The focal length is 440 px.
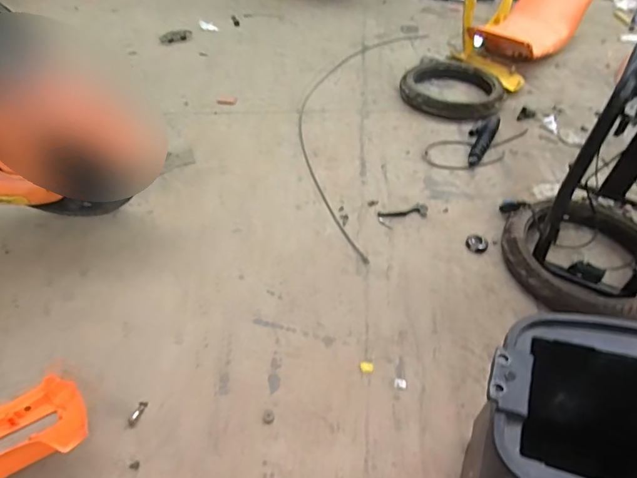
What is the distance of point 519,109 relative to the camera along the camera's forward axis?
4.954ft

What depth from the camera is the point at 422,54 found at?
6.021 ft

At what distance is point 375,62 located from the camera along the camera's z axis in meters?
1.773

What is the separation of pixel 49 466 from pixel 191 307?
363 millimetres

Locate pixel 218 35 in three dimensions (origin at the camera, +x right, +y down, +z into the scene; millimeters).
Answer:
(-433, -883, 1915)

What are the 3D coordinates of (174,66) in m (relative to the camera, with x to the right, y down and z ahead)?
(-0.556, -0.667, 1.704)

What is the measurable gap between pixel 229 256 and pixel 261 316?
189 mm

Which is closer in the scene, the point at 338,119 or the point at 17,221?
the point at 17,221

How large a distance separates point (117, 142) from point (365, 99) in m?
0.914

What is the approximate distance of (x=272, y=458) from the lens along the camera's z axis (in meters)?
0.750

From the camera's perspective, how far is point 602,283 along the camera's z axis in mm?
965

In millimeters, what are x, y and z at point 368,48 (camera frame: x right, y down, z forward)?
(214, -811, 1881)

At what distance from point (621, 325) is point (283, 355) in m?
0.570

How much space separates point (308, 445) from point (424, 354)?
0.941 ft

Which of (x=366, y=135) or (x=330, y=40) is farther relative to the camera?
(x=330, y=40)

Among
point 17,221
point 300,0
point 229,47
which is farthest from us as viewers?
point 300,0

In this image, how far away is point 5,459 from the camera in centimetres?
65.9

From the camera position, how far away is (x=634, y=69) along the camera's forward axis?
2.629 feet

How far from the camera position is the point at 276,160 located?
131.4 cm

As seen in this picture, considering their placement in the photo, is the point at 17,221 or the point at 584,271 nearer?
the point at 584,271

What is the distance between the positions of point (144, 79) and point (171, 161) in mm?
486

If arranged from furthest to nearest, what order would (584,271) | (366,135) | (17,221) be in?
(366,135) > (17,221) > (584,271)

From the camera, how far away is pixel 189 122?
4.645 feet
